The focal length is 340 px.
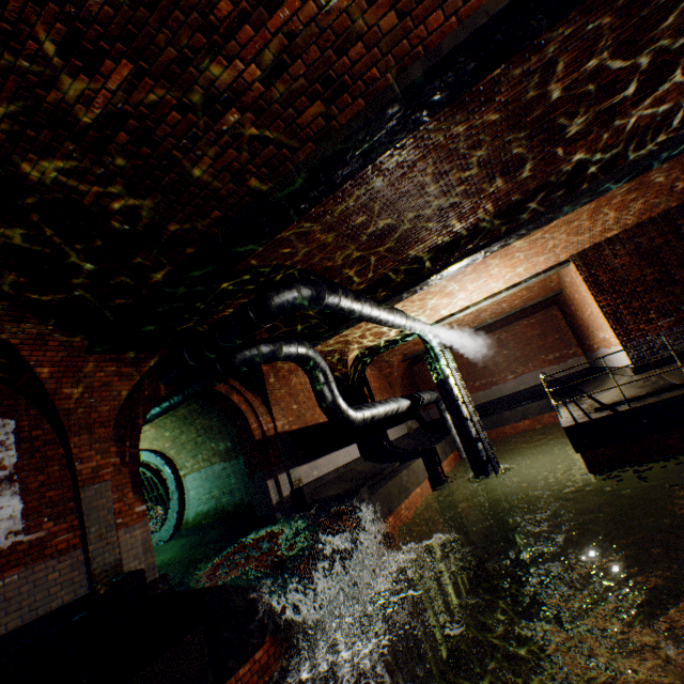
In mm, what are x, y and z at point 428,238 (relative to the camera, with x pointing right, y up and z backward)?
(1740, 2086, -6918)

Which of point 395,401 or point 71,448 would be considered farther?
point 395,401

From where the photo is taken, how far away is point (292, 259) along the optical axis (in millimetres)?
5945

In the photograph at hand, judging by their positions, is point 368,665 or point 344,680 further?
point 368,665

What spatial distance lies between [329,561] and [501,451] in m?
14.5

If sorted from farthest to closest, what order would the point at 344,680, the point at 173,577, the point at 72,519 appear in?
the point at 173,577, the point at 344,680, the point at 72,519

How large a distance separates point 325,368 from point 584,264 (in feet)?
28.5

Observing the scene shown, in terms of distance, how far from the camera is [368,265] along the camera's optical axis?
724 centimetres

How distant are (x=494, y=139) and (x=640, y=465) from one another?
7858 millimetres

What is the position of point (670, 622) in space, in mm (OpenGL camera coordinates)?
(7102, -6063, -7391)

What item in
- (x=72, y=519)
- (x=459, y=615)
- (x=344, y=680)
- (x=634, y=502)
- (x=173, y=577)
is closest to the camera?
(x=72, y=519)

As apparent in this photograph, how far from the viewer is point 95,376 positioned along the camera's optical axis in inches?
238

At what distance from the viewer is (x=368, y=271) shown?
7461 millimetres

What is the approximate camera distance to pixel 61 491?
5.61 meters

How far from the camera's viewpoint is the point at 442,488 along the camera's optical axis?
13.0 m

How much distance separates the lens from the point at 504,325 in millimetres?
20500

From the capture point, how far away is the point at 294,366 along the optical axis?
1083 cm

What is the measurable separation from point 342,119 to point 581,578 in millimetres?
14457

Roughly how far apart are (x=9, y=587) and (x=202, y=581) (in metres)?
2.99

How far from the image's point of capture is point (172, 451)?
12.2 m

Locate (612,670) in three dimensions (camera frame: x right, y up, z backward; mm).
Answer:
(5864, -7113, -7402)

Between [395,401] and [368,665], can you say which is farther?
[395,401]

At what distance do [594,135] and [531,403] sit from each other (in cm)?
1499
